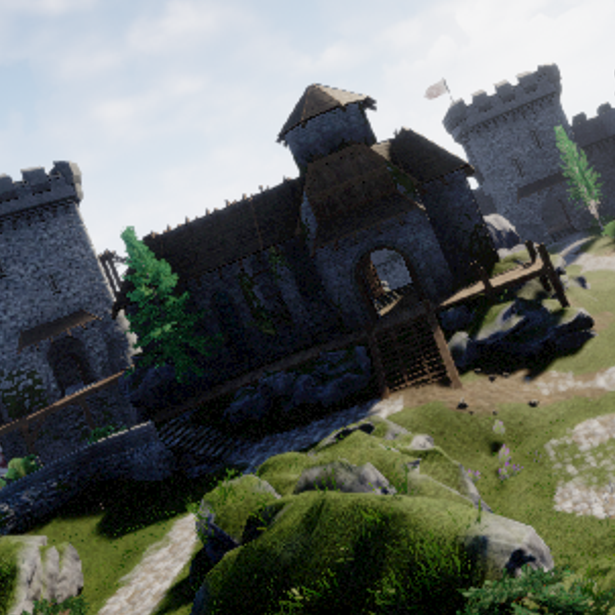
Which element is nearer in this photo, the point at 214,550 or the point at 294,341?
the point at 214,550

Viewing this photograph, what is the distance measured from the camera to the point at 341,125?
3614cm

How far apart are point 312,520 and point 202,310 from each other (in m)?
23.2

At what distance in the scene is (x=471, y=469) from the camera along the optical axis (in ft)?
74.1

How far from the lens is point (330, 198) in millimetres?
33675

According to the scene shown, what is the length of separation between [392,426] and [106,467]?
13.8 metres

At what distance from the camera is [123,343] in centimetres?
5418

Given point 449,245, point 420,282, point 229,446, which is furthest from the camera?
point 449,245

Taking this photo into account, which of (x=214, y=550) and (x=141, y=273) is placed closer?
(x=214, y=550)

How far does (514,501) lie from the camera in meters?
19.9

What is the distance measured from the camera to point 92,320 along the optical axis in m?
53.2

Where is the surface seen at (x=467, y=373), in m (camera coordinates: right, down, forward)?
(6.83, 2.60, 27.89)

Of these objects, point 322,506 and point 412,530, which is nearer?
point 412,530

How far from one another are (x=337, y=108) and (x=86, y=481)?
22515 mm

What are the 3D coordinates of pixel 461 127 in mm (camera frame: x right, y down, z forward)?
(16204, -19053, 65218)

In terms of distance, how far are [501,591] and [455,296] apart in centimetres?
2237

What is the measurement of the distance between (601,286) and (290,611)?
3138cm

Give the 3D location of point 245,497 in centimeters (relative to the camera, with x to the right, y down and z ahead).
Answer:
(-153, 476, 1813)

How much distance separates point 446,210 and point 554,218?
141ft

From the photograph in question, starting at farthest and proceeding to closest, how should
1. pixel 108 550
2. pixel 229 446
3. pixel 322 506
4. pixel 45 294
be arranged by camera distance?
pixel 45 294
pixel 229 446
pixel 108 550
pixel 322 506

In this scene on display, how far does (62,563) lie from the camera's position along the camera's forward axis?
69.8ft

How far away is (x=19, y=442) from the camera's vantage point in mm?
48812

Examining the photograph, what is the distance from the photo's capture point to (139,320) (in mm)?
35661
